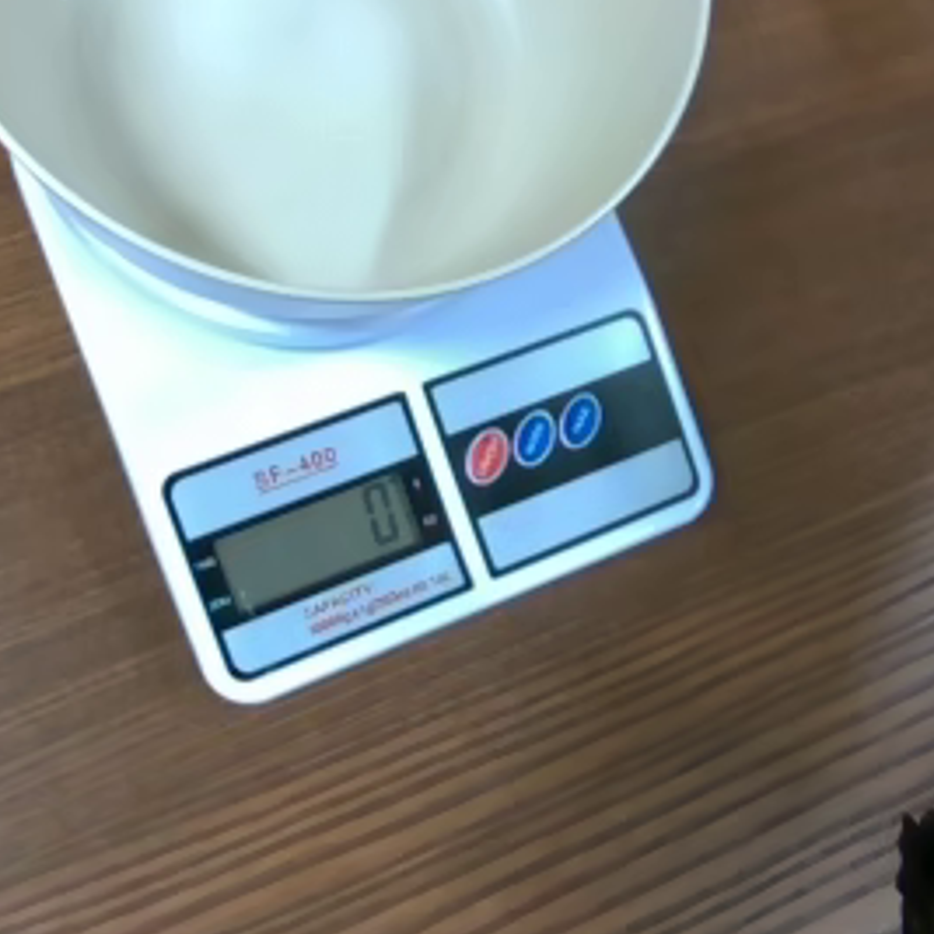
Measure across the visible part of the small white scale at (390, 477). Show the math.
Physical span ≈ 14.9 cm
Edge pixels: (120, 448), (632, 259)
Apparent span = √((632 - 120)² + (448 - 259)²) = 546 px
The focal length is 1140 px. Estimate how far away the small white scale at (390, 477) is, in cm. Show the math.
Depth = focal length × physical span / apparent span = 1140 × 14.9 / 546 = 31.1 cm
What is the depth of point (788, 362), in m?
0.350
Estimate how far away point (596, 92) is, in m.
0.270
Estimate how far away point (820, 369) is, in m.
0.352
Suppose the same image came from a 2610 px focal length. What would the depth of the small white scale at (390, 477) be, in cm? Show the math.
Depth = focal length × physical span / apparent span = 2610 × 14.9 / 546 = 71.2 cm
